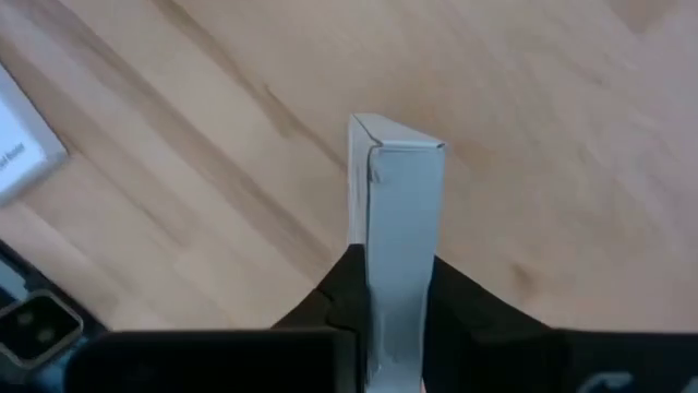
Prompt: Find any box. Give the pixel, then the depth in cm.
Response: (398, 187), 6.8cm

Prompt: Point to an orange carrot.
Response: I don't see an orange carrot.

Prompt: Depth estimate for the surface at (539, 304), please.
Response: around 20.4cm

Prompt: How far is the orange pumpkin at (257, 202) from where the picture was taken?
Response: I can't see the orange pumpkin here.

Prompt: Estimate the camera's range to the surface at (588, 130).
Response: around 17.1cm

